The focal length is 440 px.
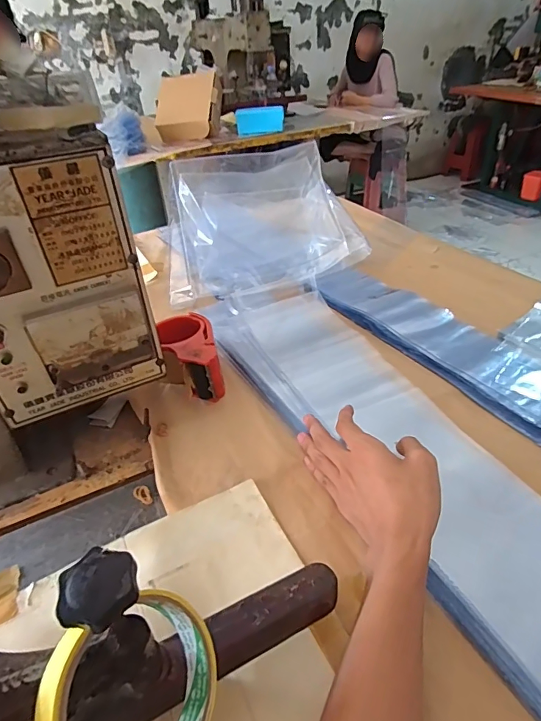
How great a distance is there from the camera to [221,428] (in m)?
0.502

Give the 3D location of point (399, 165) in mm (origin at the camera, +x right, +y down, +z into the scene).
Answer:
(713, -1077, 2411)

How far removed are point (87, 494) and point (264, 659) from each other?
0.238 m

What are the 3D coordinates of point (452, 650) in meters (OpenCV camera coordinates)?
(0.127, 0.204, 0.305)

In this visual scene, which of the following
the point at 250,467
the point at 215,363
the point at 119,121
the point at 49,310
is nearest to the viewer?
the point at 49,310

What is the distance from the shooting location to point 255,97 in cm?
202.2

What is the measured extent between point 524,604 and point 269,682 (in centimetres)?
18.6

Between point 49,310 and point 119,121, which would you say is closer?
point 49,310

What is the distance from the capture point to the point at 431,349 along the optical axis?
0.561 m

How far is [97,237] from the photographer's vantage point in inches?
14.00

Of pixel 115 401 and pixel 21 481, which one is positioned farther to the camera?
pixel 115 401

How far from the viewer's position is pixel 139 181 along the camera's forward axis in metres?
2.054

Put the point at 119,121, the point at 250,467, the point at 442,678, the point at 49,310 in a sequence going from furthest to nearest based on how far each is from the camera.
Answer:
the point at 119,121
the point at 250,467
the point at 49,310
the point at 442,678

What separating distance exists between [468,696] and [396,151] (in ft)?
8.155

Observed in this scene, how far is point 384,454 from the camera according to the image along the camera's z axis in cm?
36.0

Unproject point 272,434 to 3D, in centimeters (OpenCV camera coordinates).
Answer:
(0.2, 8.2, 48.4)

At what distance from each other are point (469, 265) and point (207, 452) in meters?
0.599

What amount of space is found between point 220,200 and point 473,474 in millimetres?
771

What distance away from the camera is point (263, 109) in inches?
75.36

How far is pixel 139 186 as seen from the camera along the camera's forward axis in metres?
2.056

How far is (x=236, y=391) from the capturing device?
0.548 meters

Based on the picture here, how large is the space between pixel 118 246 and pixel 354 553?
1.067 ft

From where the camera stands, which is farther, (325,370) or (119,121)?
(119,121)
